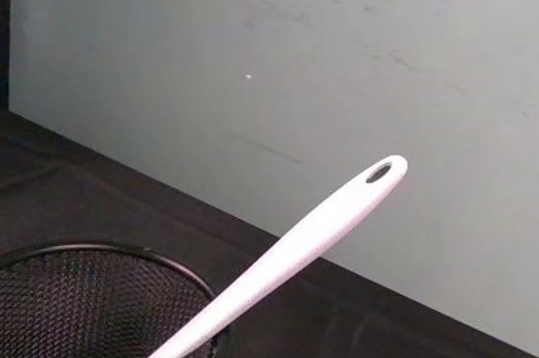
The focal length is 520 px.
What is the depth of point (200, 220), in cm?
42.5
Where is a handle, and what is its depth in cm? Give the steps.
Pixel: (340, 213)
Edges: (249, 267), (270, 291)
Apparent size = √((270 - 249)² + (291 - 267)²) = 32 px
Physical size ≈ 1.1 cm
Distance = focal length × physical size / apparent size = 520 × 1.1 / 32 = 17.9 cm
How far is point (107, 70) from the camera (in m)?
0.803
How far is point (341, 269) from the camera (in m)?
0.425
